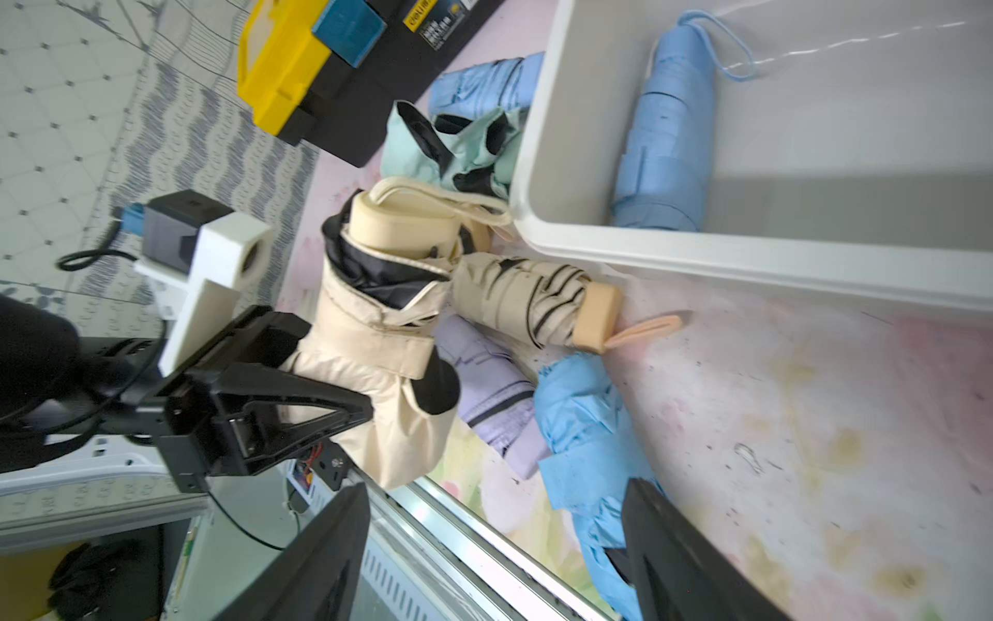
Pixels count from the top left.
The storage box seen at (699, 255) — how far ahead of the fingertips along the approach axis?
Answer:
6 cm
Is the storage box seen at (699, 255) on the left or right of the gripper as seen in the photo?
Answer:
Right
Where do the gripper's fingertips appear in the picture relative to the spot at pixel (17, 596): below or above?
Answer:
Above
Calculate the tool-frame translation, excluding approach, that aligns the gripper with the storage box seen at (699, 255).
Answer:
Right 8 cm; up 4 cm
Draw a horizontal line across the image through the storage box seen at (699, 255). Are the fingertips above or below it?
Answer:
Below
